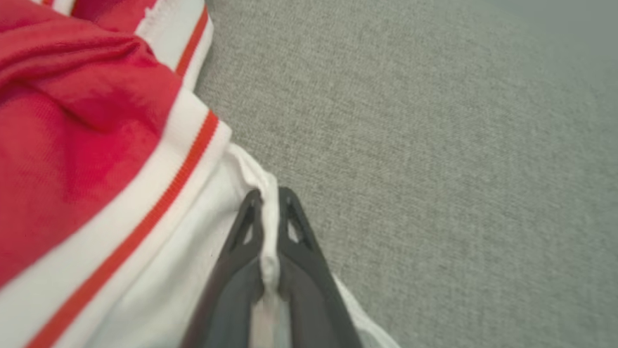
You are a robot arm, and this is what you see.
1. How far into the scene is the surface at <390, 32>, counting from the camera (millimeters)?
169 millimeters
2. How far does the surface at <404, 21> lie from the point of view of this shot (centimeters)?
18.0 centimeters
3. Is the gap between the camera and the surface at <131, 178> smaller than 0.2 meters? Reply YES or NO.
YES
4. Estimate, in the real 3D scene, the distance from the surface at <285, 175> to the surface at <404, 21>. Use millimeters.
118 millimeters
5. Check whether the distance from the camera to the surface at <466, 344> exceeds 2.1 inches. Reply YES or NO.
YES
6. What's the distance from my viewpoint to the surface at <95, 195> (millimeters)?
74 millimeters
